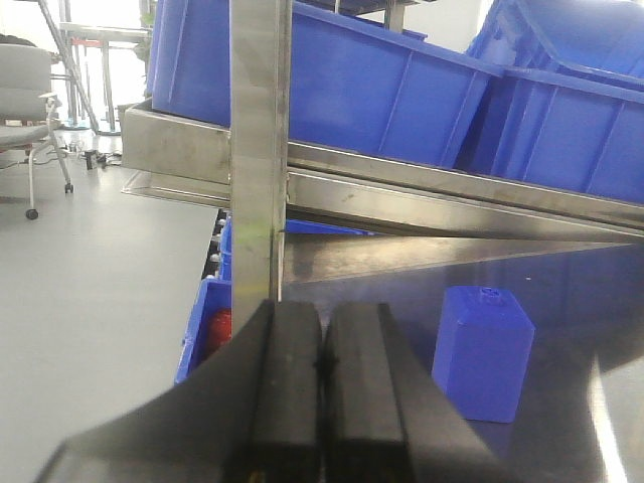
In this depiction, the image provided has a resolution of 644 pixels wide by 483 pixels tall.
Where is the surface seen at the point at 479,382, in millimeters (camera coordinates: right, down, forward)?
(104, 98, 304)

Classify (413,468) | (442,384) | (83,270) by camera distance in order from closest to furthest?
(413,468) < (442,384) < (83,270)

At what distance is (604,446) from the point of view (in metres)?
0.296

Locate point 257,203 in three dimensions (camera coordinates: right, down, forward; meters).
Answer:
(-0.061, -0.020, 0.581)

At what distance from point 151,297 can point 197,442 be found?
183.9cm

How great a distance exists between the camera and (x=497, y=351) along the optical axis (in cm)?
29.7

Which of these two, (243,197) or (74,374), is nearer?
(243,197)

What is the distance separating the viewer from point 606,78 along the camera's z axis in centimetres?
65.8

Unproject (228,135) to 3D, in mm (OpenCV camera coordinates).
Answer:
(-96, -102, 592)

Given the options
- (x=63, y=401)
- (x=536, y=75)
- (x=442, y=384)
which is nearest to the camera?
(x=442, y=384)

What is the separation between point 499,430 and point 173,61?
52.3cm

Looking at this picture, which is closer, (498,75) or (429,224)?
(429,224)

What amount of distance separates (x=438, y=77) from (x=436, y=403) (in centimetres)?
66.9

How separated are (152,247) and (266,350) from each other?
2.209 m

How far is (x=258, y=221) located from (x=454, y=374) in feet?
1.099

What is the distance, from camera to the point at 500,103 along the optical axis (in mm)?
718

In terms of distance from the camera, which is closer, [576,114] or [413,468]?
[413,468]

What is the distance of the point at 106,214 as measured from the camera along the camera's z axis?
8.400 feet

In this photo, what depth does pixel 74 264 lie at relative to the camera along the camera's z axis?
1.972 m

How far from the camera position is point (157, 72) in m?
0.609

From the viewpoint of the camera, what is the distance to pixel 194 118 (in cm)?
63.0

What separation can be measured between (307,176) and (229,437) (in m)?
0.526

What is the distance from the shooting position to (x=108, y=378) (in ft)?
4.703
